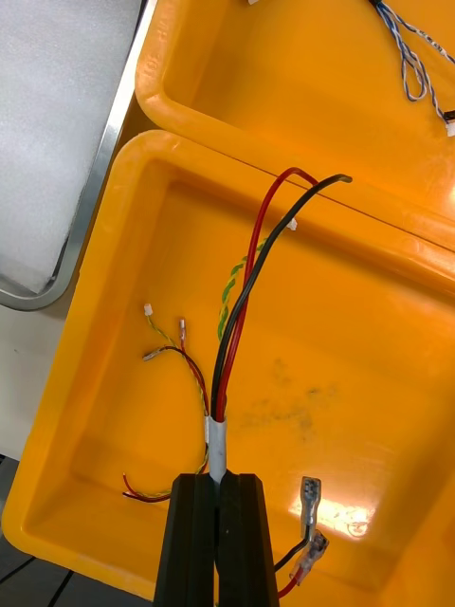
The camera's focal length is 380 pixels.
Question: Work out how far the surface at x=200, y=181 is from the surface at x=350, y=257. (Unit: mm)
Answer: 123 mm.

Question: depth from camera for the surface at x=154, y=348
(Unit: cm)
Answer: 30 cm.

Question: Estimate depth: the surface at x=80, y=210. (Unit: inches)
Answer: 10 in.

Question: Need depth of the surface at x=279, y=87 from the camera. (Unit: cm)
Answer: 25 cm.

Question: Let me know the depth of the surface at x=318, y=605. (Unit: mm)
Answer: 308 mm.

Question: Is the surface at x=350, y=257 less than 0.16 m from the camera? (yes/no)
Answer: No.

